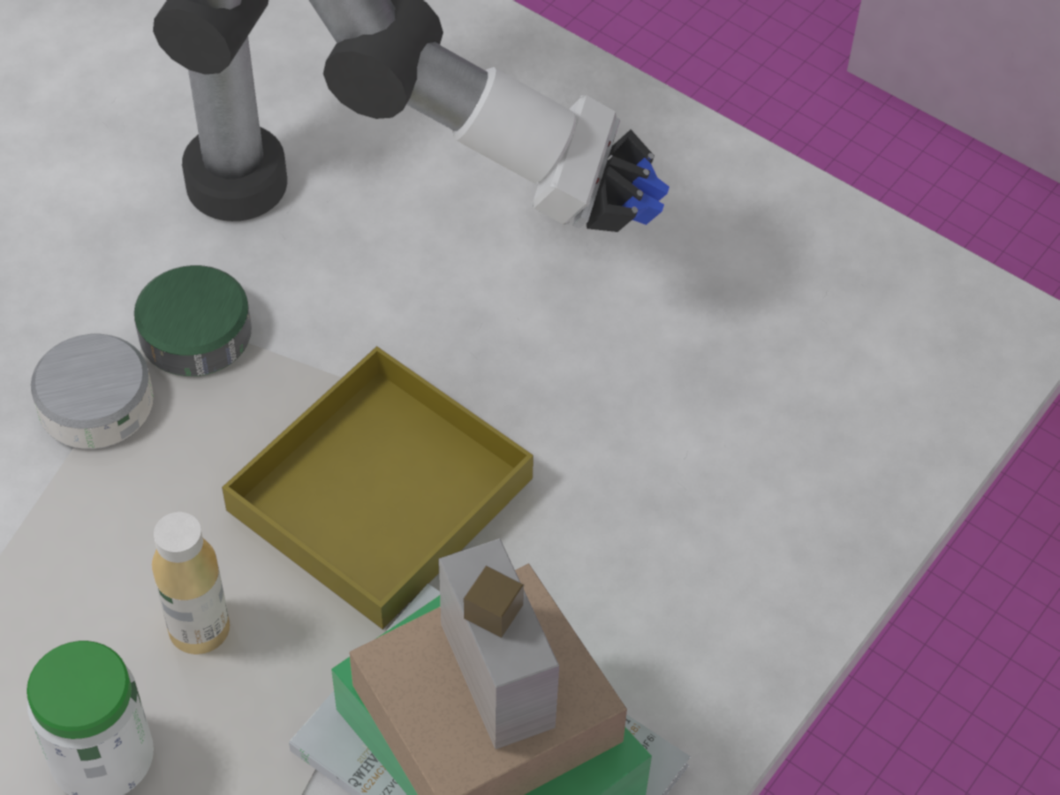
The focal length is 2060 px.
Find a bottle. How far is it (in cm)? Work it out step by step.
Position in the image: (189, 585)
Edges: (157, 590), (220, 575)
Size in the image = √((220 − 157)² + (590 − 575)²) = 65 px
Real size ≈ 4.1 cm
Depth = focal length × real size ÷ size in the image = 2060 × 4.1 ÷ 65 = 129.9 cm
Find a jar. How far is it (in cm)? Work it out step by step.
Position in the image: (89, 719)
Edges: (36, 736), (141, 705)
Size in the image = √((141 − 36)² + (736 − 705)²) = 109 px
Real size ≈ 6.6 cm
Depth = focal length × real size ÷ size in the image = 2060 × 6.6 ÷ 109 = 124.7 cm
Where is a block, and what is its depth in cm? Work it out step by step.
Position in the image: (493, 601)
Edges: (480, 627), (506, 576)
Size in the image = √((506 − 480)² + (627 − 576)²) = 57 px
Real size ≈ 3.3 cm
Depth = focal length × real size ÷ size in the image = 2060 × 3.3 ÷ 57 = 119.3 cm
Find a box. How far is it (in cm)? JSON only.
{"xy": [495, 662], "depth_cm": 118.1}
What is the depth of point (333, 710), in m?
1.368
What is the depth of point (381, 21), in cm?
139.1
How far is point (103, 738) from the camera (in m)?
1.274
